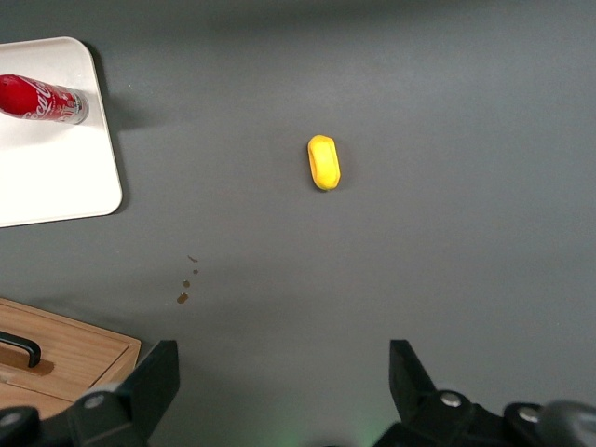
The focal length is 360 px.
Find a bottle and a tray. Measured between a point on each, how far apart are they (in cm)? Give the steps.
Bottle: pixel (28, 98), depth ≈ 43.0 cm
Tray: pixel (59, 172), depth ≈ 56.9 cm
Offset in the image plane ≈ 9.1 cm
Depth offset = 56.9 − 43.0 = 13.9 cm
Straight-line distance = √(offset in the image plane² + depth offset²) = √(9.1² + 13.9²) = 16.6 cm
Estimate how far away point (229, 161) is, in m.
0.57
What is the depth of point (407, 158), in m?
0.57
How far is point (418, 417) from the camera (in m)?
0.09
